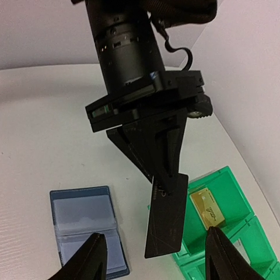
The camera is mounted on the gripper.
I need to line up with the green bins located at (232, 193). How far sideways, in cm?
17.0 cm to the right or so.
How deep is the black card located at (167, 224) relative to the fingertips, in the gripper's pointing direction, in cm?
The black card located at (167, 224) is 6.7 cm ahead.
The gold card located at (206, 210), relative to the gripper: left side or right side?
right
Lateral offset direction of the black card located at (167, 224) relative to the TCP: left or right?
Hmm, right.
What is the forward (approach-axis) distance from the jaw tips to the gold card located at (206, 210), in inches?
Still 8.9 in.
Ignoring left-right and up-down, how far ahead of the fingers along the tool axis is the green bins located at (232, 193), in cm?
Still 23.3 cm.
